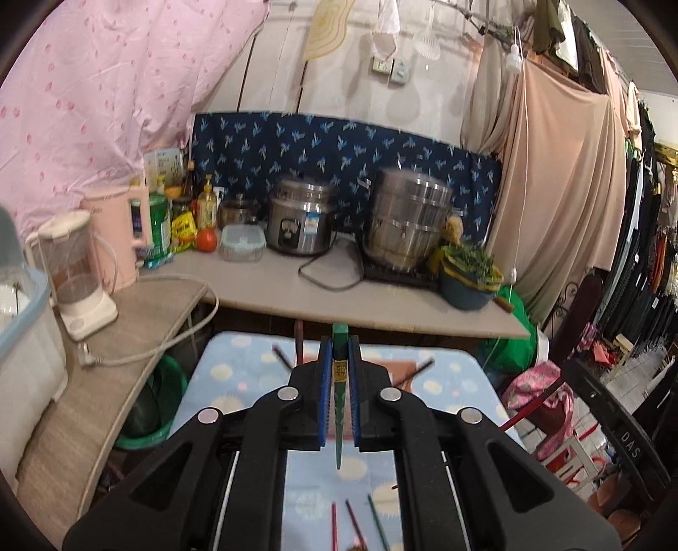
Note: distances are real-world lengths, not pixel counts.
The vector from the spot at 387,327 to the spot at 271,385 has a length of 0.34 metres.
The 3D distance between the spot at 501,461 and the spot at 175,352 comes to 0.82 metres.
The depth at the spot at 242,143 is 0.97 metres.
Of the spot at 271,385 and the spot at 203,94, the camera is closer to the spot at 271,385.
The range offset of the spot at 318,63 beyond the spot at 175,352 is 0.26 metres.
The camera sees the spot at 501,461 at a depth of 0.04 metres.
